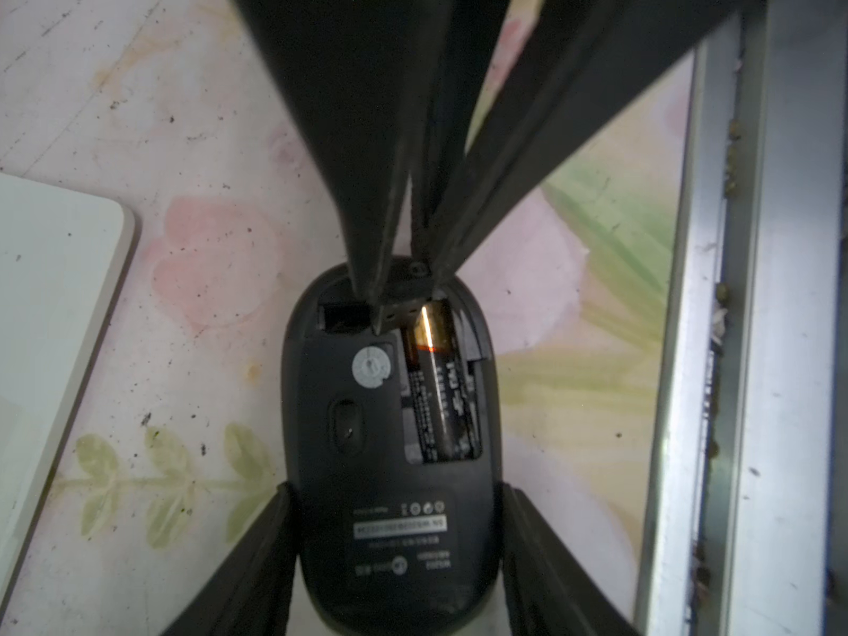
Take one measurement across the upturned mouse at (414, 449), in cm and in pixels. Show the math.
Physical size ≈ 5.6 cm
Edges: (285, 453), (501, 447)
Apparent size = sqrt((501 - 285)^2 + (453 - 447)^2) = 216 px
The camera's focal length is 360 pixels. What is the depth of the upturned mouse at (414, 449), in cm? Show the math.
Distance = focal length * physical size / apparent size = 360 * 5.6 / 216 = 9.3 cm
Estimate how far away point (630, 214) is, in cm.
11.9
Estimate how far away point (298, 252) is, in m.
0.140
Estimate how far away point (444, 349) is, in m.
0.098
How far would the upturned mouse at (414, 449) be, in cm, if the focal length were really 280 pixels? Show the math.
Distance = focal length * physical size / apparent size = 280 * 5.6 / 216 = 7.3 cm
